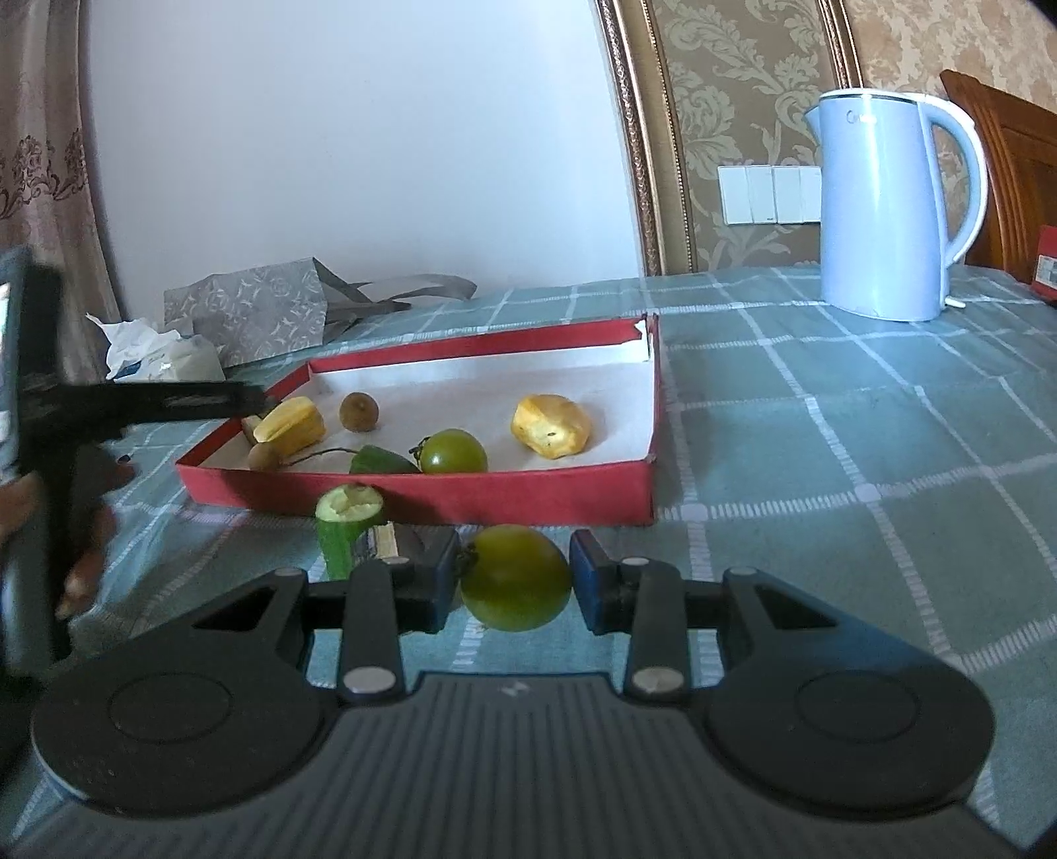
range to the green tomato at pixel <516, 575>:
123 mm
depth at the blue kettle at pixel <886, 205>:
340 mm
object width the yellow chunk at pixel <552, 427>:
47 mm
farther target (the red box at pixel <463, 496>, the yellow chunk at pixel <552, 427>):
the yellow chunk
